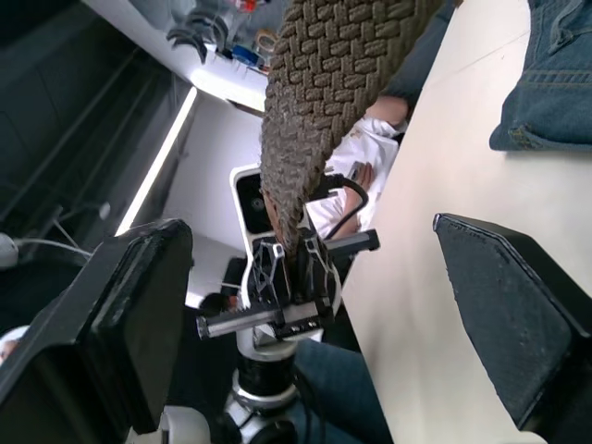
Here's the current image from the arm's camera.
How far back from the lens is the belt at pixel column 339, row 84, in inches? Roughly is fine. Roughly 3 inches.
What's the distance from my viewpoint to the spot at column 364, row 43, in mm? I'd say 80 millimeters.
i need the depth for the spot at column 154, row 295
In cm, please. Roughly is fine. Looks like 7 centimeters.
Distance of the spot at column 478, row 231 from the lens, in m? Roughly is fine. Estimated at 0.08 meters.
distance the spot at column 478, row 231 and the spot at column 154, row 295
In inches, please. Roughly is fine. Approximately 3 inches.
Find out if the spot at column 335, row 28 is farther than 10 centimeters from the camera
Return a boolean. false
